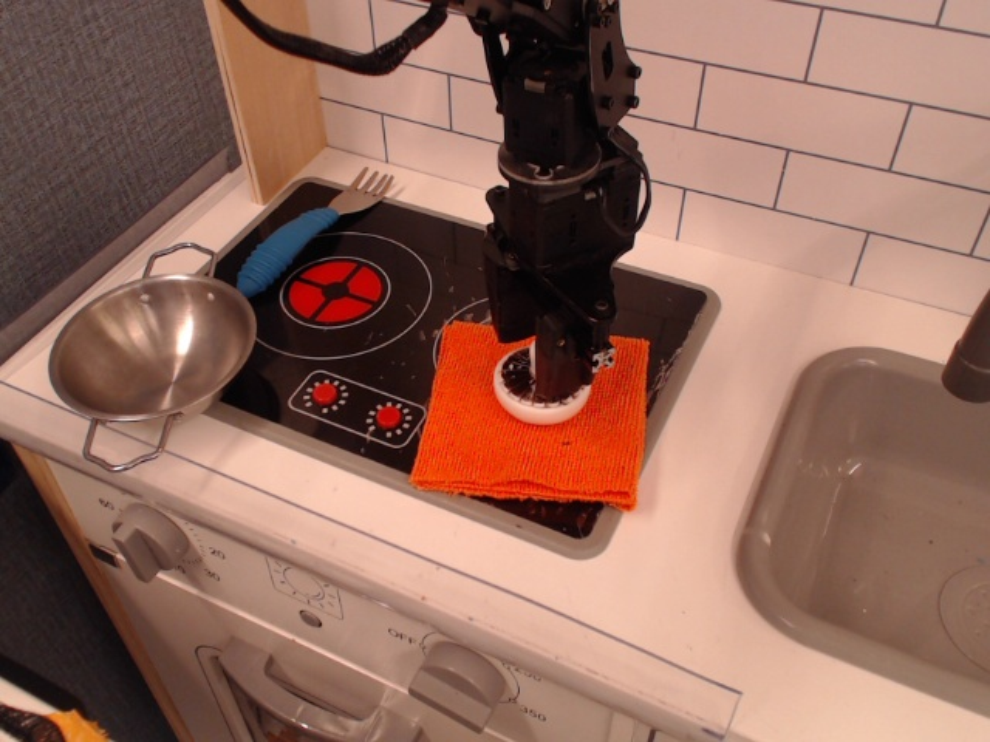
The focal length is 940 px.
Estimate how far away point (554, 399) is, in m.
0.409
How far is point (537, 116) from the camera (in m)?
0.341
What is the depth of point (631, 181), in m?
0.371
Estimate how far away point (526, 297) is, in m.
0.436
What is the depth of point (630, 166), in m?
0.365
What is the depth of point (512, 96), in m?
0.340
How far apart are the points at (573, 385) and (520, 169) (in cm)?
10.7
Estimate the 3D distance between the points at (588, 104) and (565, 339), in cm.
9.3
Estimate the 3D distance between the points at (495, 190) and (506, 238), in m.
0.025
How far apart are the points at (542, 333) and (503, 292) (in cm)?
4.8
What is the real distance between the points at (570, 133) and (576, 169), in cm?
1.6
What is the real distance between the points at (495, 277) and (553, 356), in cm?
5.5
